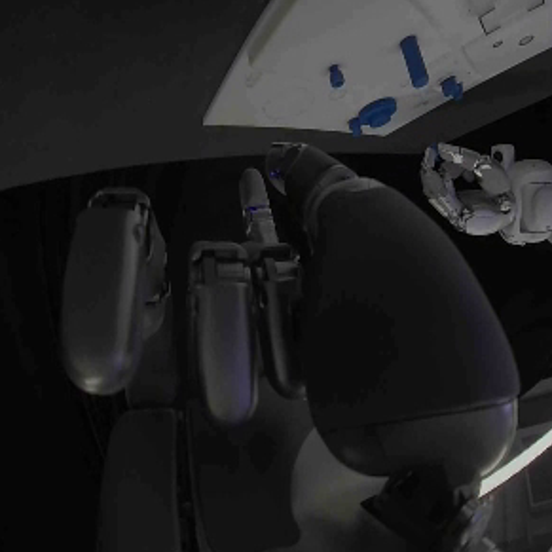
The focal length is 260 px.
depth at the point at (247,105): 24.6 centimeters
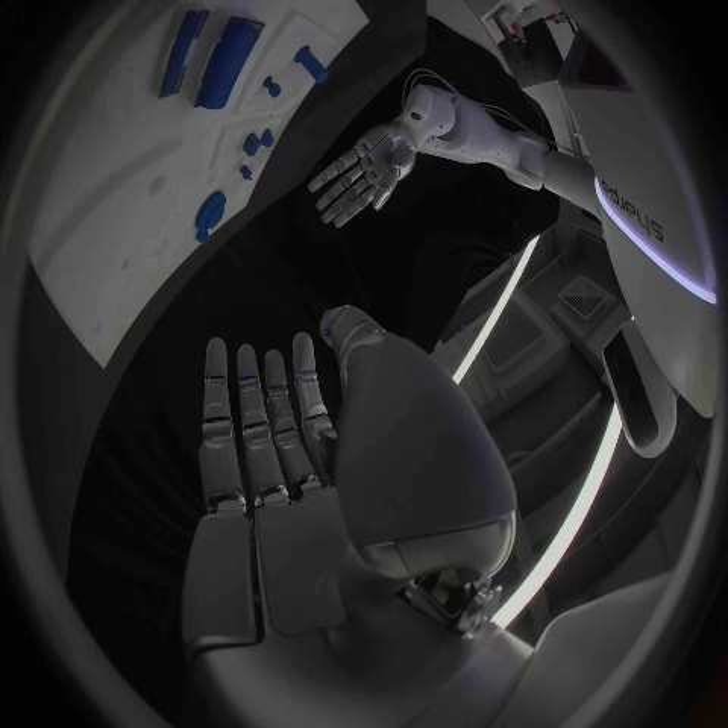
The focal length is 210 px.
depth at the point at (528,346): 216.7 centimeters
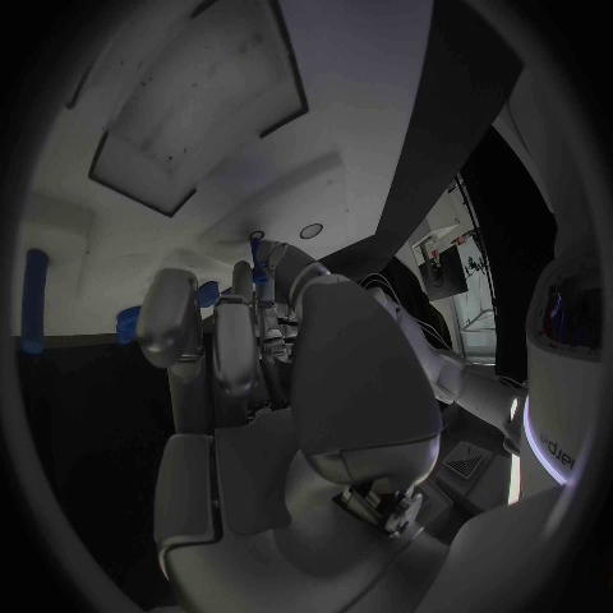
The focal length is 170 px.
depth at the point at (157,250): 9.6 centimeters
